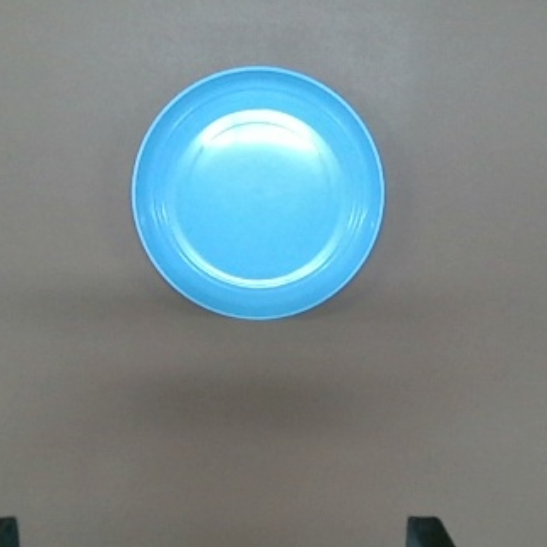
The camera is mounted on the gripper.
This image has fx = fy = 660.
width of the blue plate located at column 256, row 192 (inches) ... 8
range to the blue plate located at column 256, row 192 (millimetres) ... 530
